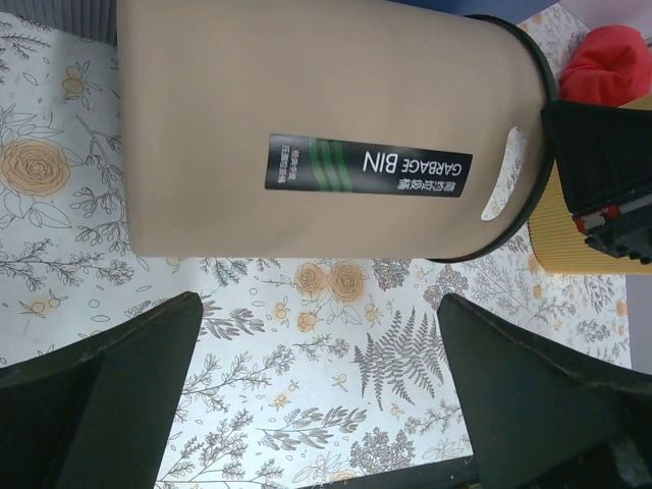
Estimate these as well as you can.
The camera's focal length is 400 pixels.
the large container at 295,127 sideways correction:
left: 1.1 cm
tool tip to the large container at 295,127 along axis:
7.9 cm
